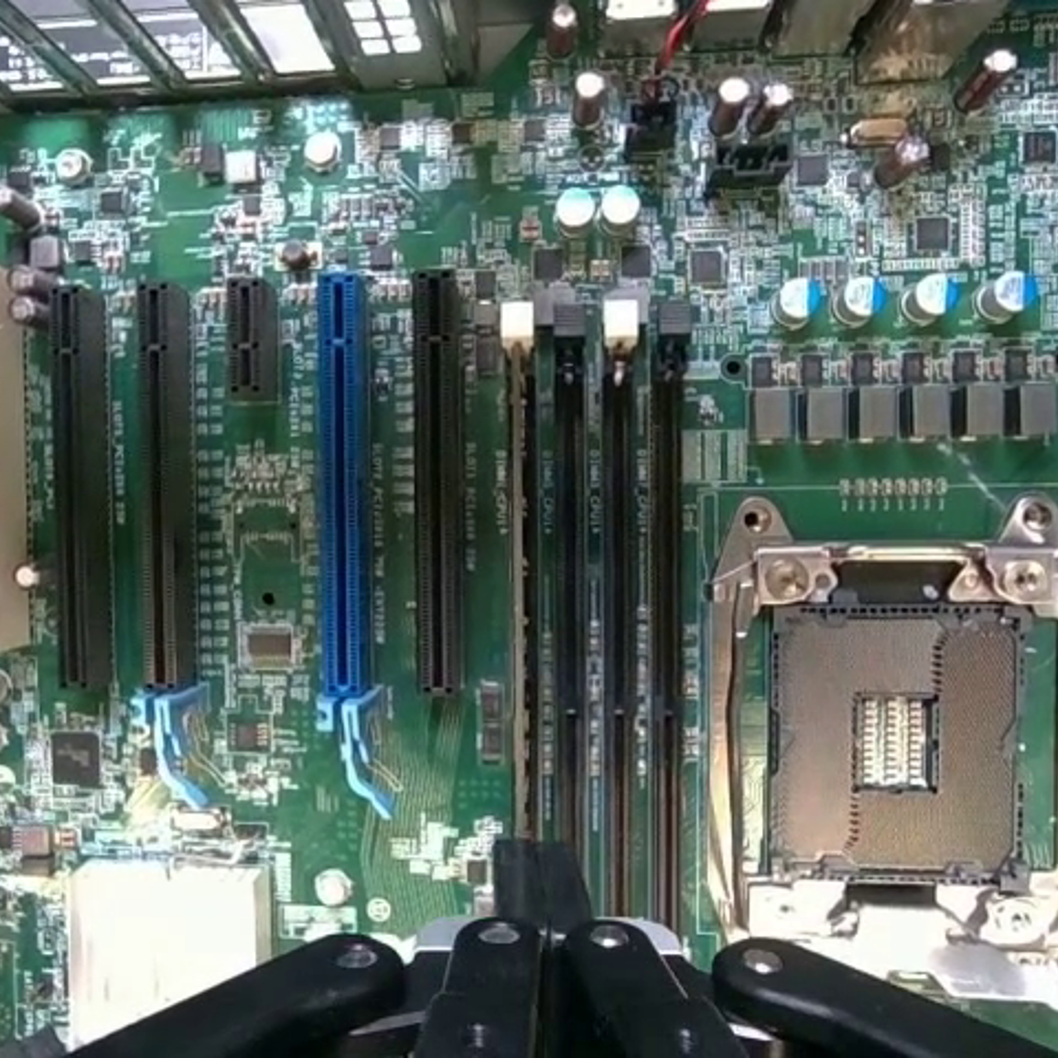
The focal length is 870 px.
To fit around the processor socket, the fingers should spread 4.7 centimetres.
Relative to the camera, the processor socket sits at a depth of 18.2 centimetres.
